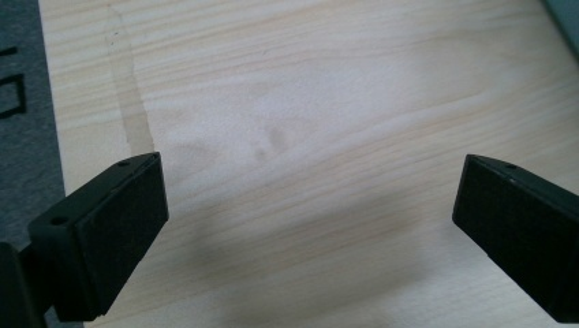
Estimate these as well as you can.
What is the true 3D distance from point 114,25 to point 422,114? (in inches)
5.5
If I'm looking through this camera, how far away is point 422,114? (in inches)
4.8
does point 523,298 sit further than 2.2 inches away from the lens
Yes.
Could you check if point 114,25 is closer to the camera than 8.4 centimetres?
No.
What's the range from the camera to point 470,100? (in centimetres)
12.4
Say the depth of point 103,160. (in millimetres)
118
